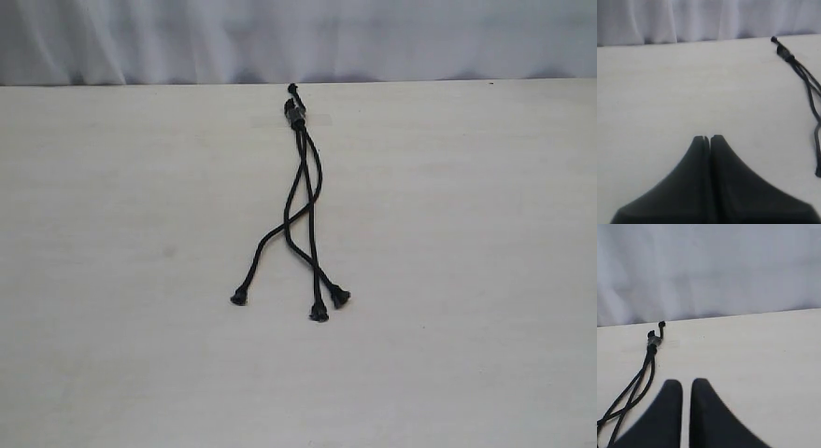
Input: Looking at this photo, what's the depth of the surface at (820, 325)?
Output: I'd say 69.8 centimeters.
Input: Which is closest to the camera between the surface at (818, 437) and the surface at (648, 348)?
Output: It's the surface at (818, 437).
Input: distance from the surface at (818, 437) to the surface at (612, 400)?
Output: approx 34.4 centimeters
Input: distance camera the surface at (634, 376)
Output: About 63.5 centimeters from the camera.
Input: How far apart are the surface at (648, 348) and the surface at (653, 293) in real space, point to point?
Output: Somewhere around 16.0 centimeters.
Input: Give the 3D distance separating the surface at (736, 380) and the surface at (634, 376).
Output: They're about 20.4 centimeters apart.
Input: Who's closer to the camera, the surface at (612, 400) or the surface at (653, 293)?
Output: The closer one is the surface at (612, 400).
